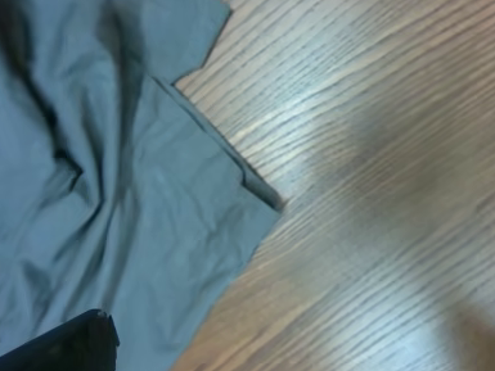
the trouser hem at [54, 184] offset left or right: 8 inches left
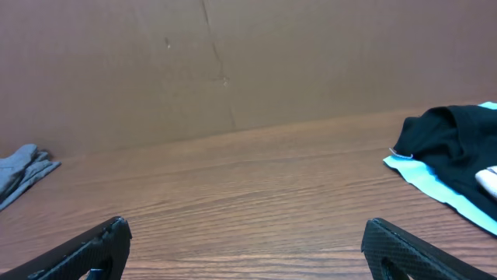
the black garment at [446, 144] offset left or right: 11 inches right
